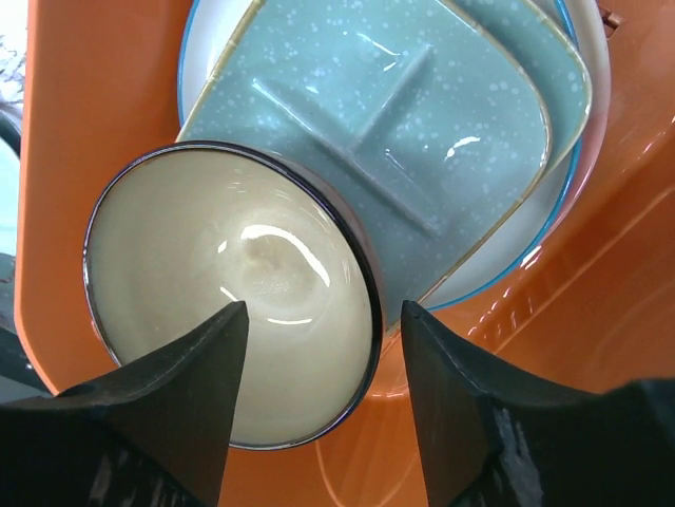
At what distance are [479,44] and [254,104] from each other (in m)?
0.10

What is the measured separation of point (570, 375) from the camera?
19.3 cm

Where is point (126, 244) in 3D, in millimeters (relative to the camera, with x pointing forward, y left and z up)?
(175, 91, 5)

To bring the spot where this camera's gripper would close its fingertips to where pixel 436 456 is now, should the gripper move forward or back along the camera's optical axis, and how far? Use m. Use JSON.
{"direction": "back", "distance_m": 0.055}

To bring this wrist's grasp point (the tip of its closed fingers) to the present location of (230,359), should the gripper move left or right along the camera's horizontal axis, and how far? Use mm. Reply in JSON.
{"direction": "left", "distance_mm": 26}

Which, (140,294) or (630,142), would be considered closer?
(140,294)

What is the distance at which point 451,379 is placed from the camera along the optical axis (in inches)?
3.14

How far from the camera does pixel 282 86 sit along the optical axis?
0.18m

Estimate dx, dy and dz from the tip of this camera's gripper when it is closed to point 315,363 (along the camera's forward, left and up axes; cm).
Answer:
(4.0, 0.5, -2.9)

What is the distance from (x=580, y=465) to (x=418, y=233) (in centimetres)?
15.1

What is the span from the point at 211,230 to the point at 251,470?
0.618 feet

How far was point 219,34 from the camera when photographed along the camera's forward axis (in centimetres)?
21.1

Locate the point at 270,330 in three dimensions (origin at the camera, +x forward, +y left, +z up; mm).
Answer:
(215, 36, -38)

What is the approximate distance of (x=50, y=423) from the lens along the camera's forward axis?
0.05m

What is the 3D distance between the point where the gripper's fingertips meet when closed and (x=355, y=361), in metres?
0.03

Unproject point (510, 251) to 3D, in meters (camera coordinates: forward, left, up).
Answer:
(0.204, -0.084, 0.002)

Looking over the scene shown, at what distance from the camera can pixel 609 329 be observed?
0.19m

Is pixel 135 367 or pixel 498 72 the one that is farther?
pixel 498 72

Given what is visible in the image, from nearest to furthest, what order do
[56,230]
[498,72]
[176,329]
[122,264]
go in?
[498,72] → [122,264] → [176,329] → [56,230]

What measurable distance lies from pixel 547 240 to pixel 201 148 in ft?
0.72

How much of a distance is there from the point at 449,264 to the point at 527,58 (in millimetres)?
86

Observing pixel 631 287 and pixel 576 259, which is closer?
pixel 631 287

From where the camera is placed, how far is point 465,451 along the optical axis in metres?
0.07

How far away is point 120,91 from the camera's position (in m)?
0.20

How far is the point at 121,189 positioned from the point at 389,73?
118mm

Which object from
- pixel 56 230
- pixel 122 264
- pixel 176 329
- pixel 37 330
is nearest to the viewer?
pixel 122 264

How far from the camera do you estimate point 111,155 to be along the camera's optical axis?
0.740 feet
